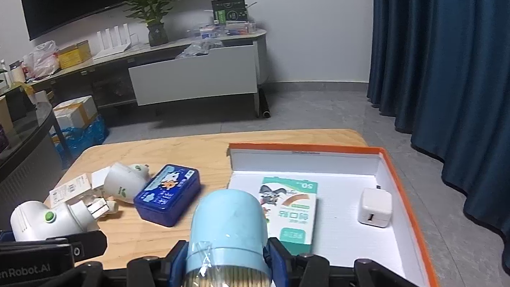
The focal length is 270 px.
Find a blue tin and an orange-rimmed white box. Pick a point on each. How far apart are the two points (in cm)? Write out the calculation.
Blue tin: at (171, 192), depth ≈ 33.7 cm
Orange-rimmed white box: at (343, 171), depth ≈ 36.3 cm
Offset in the image plane ≈ 24.0 cm
Depth offset = 36.3 - 33.7 = 2.6 cm
Total distance = √(offset in the image plane² + depth offset²) = √(24.0² + 2.6²) = 24.1 cm
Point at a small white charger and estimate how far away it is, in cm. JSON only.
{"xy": [375, 207], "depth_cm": 27.7}
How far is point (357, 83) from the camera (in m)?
1.527
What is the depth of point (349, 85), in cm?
154.5
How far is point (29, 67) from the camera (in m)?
1.176
